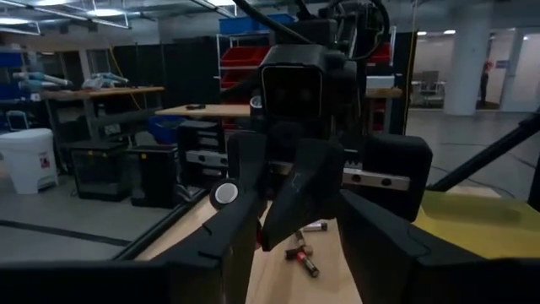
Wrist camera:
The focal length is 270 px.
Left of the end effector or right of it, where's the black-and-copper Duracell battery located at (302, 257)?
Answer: right
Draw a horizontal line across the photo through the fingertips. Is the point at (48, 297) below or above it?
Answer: below
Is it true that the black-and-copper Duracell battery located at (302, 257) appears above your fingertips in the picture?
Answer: no
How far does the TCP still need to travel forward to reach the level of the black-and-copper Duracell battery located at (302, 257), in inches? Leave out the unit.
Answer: 10.5
